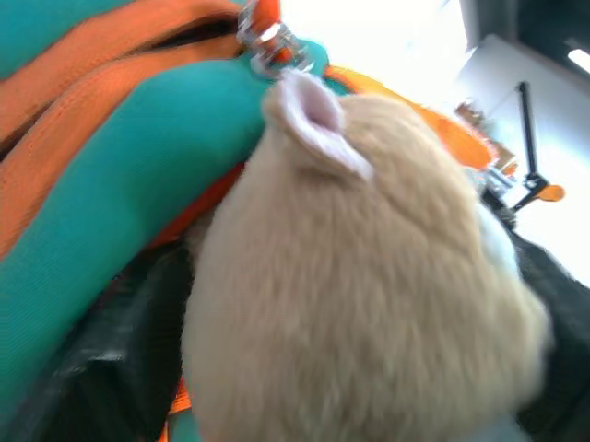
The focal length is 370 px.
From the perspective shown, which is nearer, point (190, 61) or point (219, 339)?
point (219, 339)

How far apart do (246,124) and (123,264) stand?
0.124 feet

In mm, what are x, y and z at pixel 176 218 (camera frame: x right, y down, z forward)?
(-26, -1, 79)

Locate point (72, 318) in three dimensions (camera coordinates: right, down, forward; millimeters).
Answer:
(-40, 17, 64)

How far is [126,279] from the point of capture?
2.76 inches

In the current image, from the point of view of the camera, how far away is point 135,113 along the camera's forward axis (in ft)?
0.233

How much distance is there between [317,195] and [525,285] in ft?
0.128

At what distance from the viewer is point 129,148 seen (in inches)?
2.77

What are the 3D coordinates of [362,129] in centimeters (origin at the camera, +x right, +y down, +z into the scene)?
(1.2, -1.6, 6.2)

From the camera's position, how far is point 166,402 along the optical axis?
0.236 feet

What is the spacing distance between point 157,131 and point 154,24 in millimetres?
35

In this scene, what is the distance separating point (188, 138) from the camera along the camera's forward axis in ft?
0.238

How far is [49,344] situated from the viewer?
6.2 cm

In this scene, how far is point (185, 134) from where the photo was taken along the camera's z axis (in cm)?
7.2

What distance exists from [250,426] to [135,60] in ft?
0.261

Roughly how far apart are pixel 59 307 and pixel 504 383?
7.5 centimetres

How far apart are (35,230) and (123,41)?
0.159 ft

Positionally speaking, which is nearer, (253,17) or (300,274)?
(300,274)

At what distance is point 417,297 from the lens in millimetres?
54

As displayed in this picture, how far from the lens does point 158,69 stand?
82 millimetres
